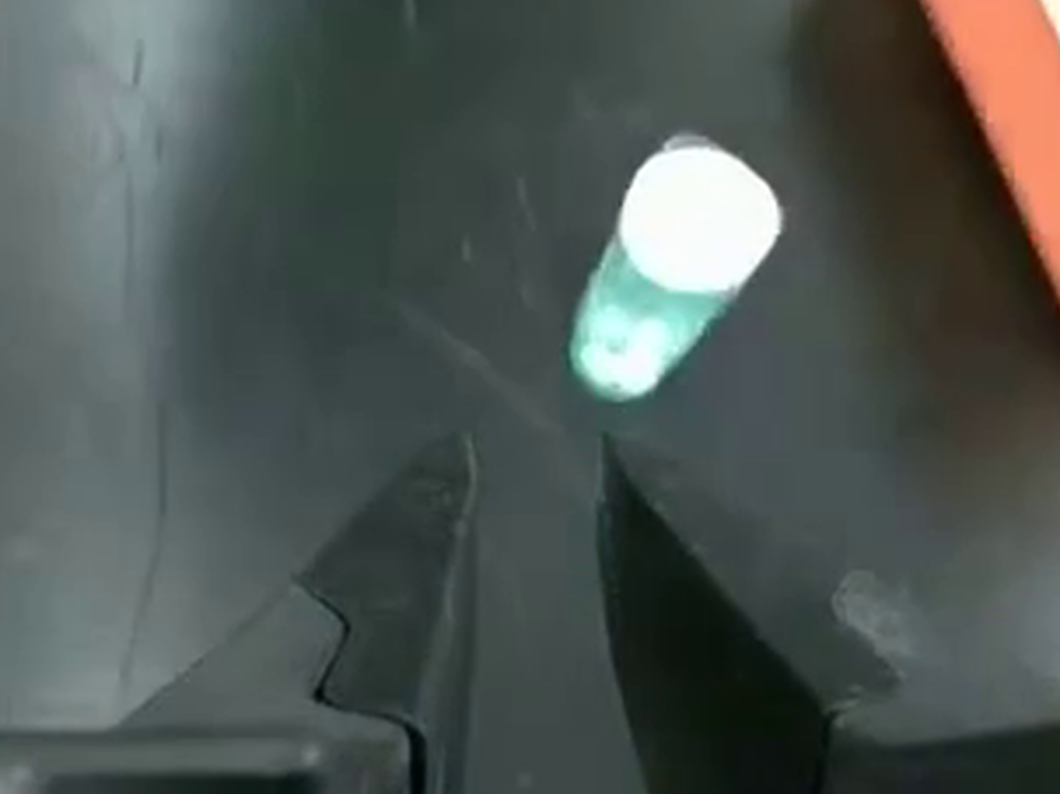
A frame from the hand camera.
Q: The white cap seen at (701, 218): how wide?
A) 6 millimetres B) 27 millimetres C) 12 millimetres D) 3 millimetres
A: B
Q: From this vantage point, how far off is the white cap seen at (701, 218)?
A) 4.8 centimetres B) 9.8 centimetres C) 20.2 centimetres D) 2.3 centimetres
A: C
